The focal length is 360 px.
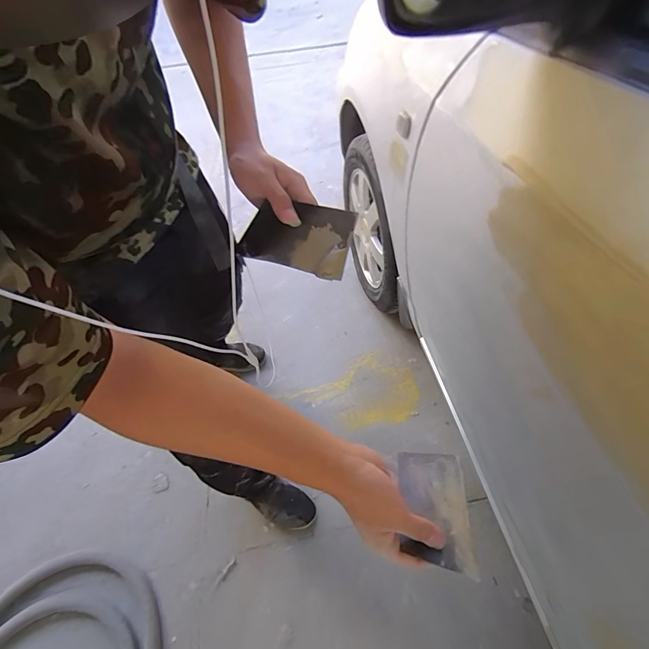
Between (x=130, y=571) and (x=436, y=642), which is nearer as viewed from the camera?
(x=436, y=642)

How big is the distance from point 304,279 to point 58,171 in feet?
3.931

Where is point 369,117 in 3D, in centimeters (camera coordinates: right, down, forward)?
(10.7, -49.1, 83.4)

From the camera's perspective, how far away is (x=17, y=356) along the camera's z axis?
0.220 m

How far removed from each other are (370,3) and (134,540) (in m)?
1.459

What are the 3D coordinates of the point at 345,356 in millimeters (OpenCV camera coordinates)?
(77, 109, 1264)

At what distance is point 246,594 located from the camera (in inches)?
33.91

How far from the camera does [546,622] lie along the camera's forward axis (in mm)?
564

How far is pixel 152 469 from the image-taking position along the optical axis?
1.068m

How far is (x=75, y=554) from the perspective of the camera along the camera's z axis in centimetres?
96.8

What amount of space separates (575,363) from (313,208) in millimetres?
304

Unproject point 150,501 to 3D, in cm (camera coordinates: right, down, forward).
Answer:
(-48.1, 48.9, 102.4)

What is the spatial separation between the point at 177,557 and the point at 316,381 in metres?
0.589

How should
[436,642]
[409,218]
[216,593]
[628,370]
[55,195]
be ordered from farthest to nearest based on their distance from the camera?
1. [216,593]
2. [436,642]
3. [409,218]
4. [628,370]
5. [55,195]

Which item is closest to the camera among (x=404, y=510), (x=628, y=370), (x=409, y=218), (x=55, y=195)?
(x=55, y=195)

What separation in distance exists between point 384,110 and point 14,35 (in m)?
0.698

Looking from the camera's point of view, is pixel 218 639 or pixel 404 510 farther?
pixel 218 639

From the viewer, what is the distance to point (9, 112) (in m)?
0.182

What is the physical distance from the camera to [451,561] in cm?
35.4

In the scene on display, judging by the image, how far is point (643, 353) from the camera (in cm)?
27.9

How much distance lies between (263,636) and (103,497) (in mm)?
580

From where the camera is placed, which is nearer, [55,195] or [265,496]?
[55,195]

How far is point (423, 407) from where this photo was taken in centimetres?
111.9
